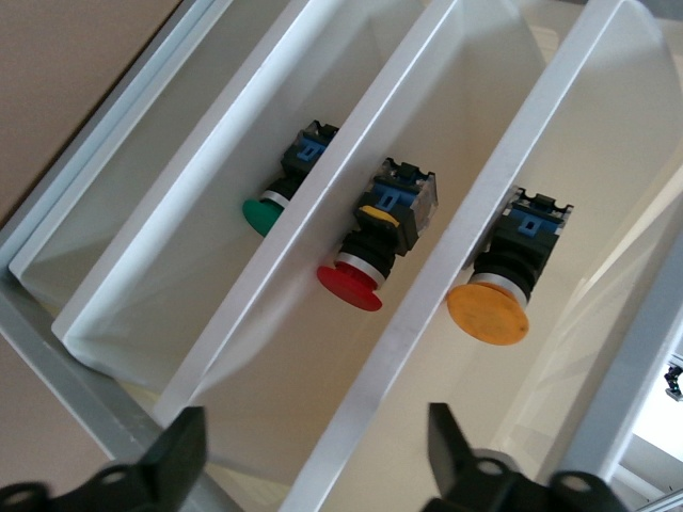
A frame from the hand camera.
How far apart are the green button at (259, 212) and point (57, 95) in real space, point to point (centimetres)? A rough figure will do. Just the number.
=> 13
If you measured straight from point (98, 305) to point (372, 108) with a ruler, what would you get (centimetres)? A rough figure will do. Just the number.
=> 16
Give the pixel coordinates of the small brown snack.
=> not in frame
